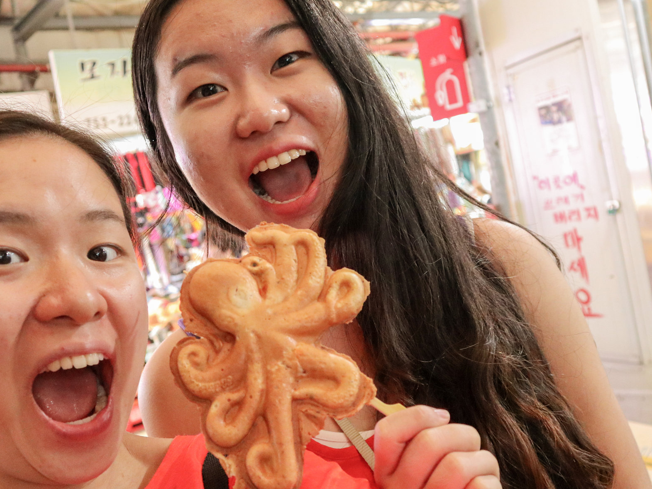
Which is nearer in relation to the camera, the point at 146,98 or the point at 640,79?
the point at 146,98

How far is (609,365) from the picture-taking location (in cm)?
487

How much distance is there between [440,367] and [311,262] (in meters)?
0.49

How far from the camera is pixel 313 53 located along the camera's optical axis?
1.48 metres

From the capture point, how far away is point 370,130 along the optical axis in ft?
4.91

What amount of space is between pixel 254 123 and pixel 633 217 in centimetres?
380

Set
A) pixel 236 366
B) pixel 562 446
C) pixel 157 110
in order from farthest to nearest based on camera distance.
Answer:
pixel 157 110, pixel 562 446, pixel 236 366

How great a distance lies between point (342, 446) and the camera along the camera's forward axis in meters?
1.26

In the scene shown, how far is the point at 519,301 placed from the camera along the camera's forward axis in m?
1.54

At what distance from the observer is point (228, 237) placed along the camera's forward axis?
6.30 ft

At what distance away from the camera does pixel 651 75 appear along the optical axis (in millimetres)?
4491

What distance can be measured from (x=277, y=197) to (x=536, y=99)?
3.84 meters

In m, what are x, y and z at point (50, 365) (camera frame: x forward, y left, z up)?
(1.02, 0.43, -0.19)

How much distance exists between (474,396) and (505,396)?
0.08 metres

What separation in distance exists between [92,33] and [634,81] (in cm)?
794

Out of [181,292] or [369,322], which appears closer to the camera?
[181,292]

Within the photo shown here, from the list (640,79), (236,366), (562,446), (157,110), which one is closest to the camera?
(236,366)

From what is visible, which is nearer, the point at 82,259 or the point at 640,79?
the point at 82,259

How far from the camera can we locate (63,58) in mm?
5403

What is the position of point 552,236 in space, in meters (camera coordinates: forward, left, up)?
(5.02, -1.68, 0.06)

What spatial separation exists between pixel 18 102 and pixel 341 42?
0.70 meters

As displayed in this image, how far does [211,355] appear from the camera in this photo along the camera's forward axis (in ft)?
3.33

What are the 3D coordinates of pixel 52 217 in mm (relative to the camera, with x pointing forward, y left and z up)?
(1041, 434, 42)
